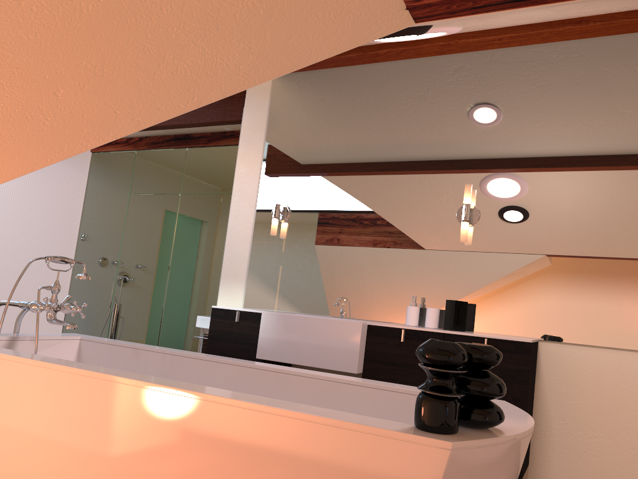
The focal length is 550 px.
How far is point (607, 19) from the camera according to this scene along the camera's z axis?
2040mm

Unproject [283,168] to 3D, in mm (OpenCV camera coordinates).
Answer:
(-245, -638, 3773)

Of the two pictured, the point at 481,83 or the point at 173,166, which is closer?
the point at 481,83

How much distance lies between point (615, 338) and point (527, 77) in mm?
1521

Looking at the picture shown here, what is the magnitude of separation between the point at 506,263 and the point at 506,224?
22 cm

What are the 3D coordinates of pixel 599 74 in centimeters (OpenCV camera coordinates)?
(152, -101, 299)

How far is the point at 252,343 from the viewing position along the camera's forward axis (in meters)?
3.25

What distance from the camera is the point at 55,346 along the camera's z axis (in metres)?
2.54

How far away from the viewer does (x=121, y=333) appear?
5602 millimetres

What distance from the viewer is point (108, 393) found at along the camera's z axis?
5.25ft

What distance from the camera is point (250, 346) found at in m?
3.26

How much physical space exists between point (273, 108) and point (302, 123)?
0.28 meters

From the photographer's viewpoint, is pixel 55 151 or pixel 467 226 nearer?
pixel 55 151

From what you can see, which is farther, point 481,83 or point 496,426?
point 481,83

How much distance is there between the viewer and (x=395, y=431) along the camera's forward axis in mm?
1224

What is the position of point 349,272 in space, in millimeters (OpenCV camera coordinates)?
(188, 70, 3435)

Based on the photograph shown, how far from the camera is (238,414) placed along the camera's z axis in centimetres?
140

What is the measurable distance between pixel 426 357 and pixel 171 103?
0.79 meters

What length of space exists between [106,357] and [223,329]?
2.92 feet

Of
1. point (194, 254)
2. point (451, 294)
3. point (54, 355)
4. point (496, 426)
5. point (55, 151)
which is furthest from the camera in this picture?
point (194, 254)

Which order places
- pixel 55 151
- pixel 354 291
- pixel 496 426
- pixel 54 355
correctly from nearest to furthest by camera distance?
pixel 55 151
pixel 496 426
pixel 54 355
pixel 354 291

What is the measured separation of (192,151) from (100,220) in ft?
4.40

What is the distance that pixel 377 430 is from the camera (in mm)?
1242
